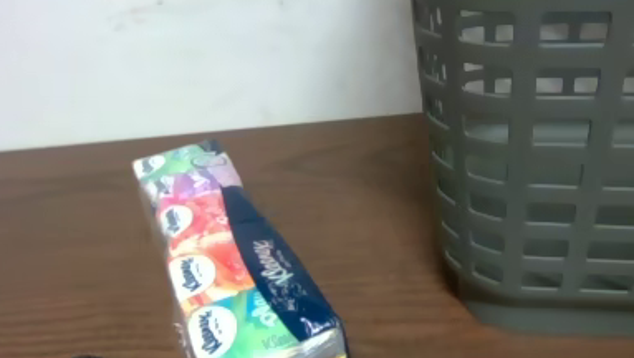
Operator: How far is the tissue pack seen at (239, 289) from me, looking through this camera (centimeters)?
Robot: ~29.4 centimeters.
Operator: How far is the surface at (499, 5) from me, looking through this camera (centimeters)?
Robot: ~20.6 centimeters.
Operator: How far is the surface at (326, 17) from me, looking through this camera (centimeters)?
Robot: ~57.2 centimeters.
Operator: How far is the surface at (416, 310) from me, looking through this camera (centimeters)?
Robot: ~34.7 centimeters.
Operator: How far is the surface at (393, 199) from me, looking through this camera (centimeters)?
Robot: ~46.8 centimeters.
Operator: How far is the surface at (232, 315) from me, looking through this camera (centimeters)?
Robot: ~27.8 centimeters.
